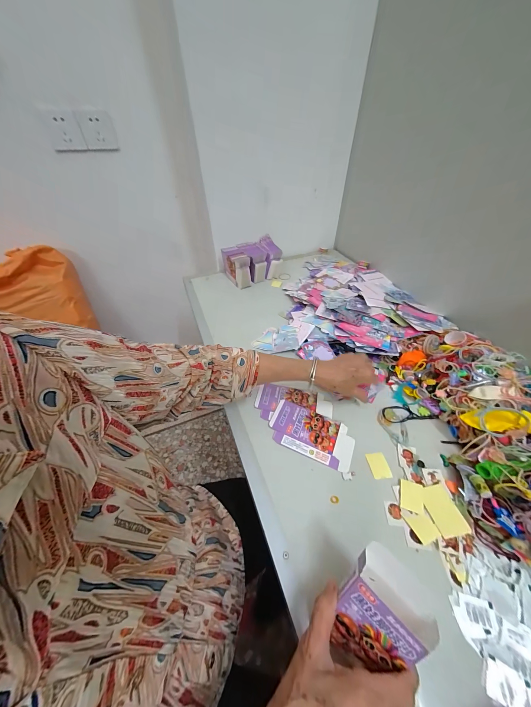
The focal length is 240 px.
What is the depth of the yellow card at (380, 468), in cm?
38.9
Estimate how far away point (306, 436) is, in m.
0.422
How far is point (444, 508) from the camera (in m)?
0.333
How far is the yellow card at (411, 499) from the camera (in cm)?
35.5
